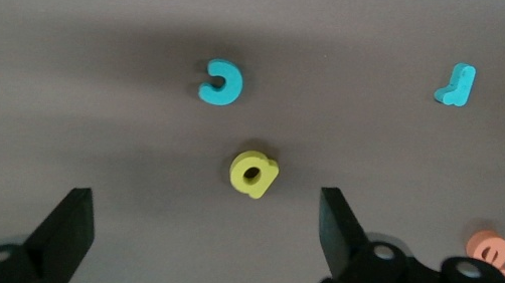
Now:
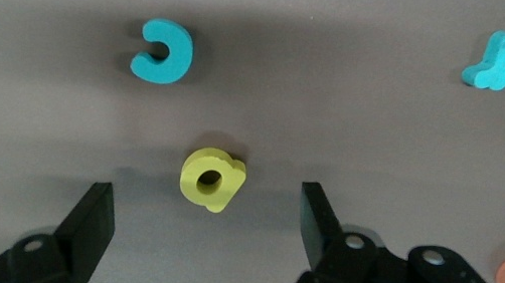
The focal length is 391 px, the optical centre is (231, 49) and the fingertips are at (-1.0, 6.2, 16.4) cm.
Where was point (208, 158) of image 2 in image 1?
[251, 158]
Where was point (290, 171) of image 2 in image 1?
[309, 166]
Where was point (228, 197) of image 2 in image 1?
[265, 187]
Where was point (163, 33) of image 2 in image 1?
[222, 70]
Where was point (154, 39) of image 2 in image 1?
[216, 74]
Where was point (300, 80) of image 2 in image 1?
[317, 99]
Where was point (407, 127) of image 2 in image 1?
[395, 134]
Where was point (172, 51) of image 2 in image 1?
[228, 82]
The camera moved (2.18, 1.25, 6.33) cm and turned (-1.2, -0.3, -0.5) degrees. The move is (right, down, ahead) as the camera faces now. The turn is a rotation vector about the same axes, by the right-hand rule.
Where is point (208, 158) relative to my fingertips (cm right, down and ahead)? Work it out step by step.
Match in image 1: (251, 158)
Lens distortion: small
With the camera's turn undone = (251, 158) rotated by (1.2, 0.3, 0.5) degrees = (252, 149)
Disparity in x = 252 − 208 = 44 px
Pixels from centre = 252 − 231 = 21 px
Depth = (focal length × move right − pixels from centre × move ahead) ÷ disparity = (391 × 2.18 − 21 × 6.33) ÷ 44 = (852.38 − 132.93) ÷ 44 = 719.45 ÷ 44 = 16.4 cm
Right of the camera = (x − centre x) × depth ÷ focal length = (208 − 231) × 16.4 ÷ 391 = -1.0 cm
Down from the camera = (y − centre y) × depth ÷ focal length = (158 − 49) × 16.4 ÷ 391 = 4.6 cm
Offset = (right, down, depth) − fingertips = (-1.0, 4.6, 16.4) − (-1.0, 6.2, 16.4) = (0.0, -1.6, 0.0) cm
Between the fingers? maybe
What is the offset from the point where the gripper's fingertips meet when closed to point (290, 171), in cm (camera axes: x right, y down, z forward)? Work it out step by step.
Match in image 1: (309, 166)
Lens distortion: small
With the camera's turn undone = (309, 166) rotated by (1.2, 0.3, 0.5) degrees = (310, 158)
Disparity in x = 310 − 290 = 20 px
Pixels from centre = 310 − 231 = 79 px
Depth = (focal length × move right − pixels from centre × move ahead) ÷ disparity = (391 × 2.18 − 79 × 6.33) ÷ 20 = (852.38 − 500.07) ÷ 20 = 352.31 ÷ 20 = 17.6 cm
Right of the camera = (x − centre x) × depth ÷ focal length = (290 − 231) × 17.6 ÷ 391 = 2.7 cm
Down from the camera = (y − centre y) × depth ÷ focal length = (171 − 49) × 17.6 ÷ 391 = 5.5 cm
Offset = (right, down, depth) − fingertips = (2.7, 5.5, 17.6) − (-1.0, 6.2, 16.4) = (3.7, -0.7, 1.2) cm
Between the fingers? maybe
